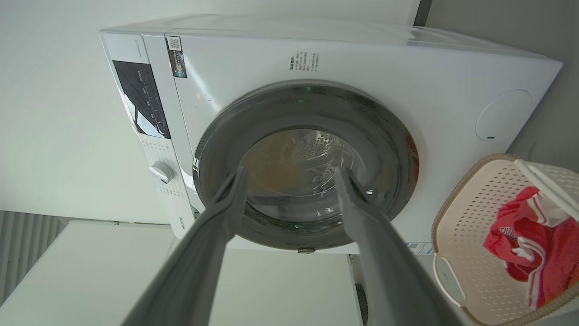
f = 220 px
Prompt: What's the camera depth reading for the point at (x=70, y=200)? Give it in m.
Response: about 1.70 m

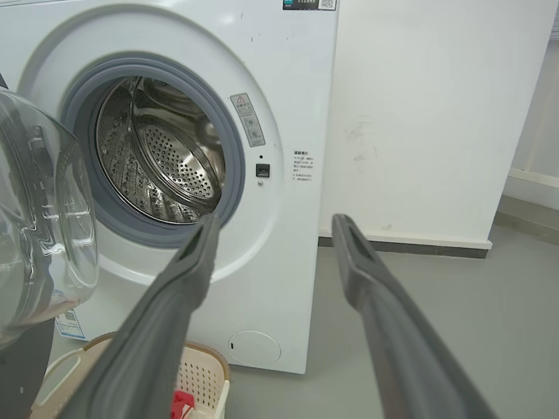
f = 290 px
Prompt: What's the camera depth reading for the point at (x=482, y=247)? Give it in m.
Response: about 1.11 m

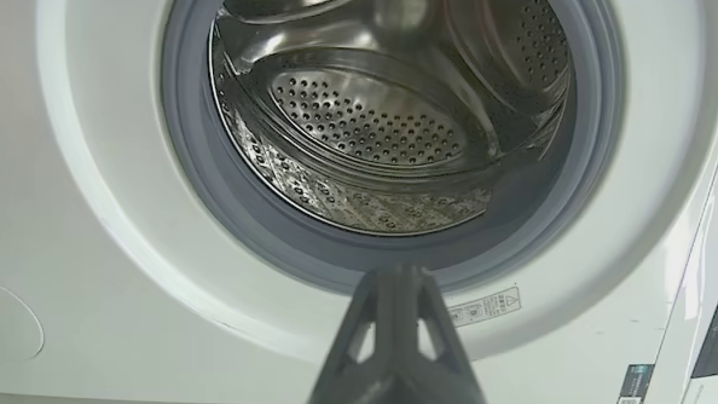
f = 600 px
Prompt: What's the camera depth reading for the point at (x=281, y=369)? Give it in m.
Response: about 0.59 m

